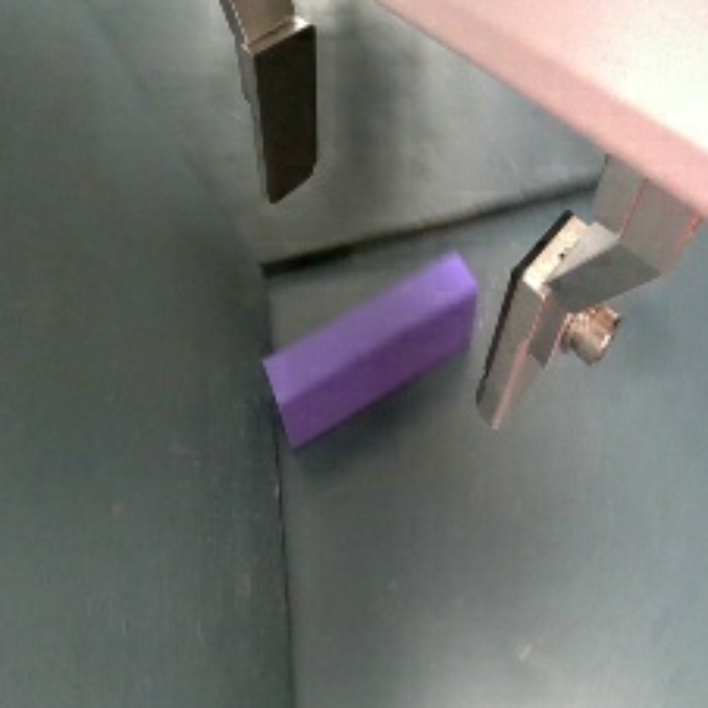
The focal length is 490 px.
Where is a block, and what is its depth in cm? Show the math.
Location: (339, 371)
Opposite edges: (279, 404), (475, 292)
Span in the image = sqrt((475 - 279)^2 + (404 - 292)^2) = 226 px
Actual span: about 9.7 cm
Depth = focal length * actual span / span in the image = 490 * 9.7 / 226 = 21.0 cm
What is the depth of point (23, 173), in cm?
18.1
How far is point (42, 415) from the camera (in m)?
0.151
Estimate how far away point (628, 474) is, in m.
0.212
